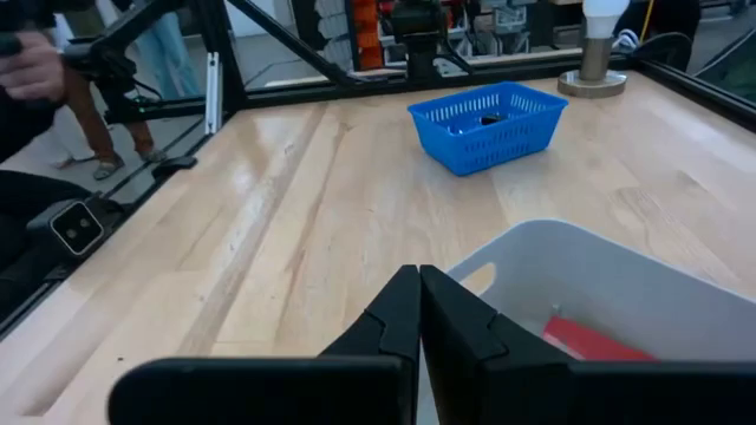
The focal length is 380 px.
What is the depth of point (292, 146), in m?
0.556
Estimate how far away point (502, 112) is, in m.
0.511
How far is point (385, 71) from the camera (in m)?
0.787
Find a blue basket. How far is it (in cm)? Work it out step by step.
Location: (468, 145)
Edges: (421, 144), (562, 108)
Apparent size = sqrt((562 - 421)**2 + (144 - 108)**2) = 146 px
True size ~ 16.2 cm
Distance from the camera = focal length * true size / apparent size = 380 * 16.2 / 146 = 42.2 cm
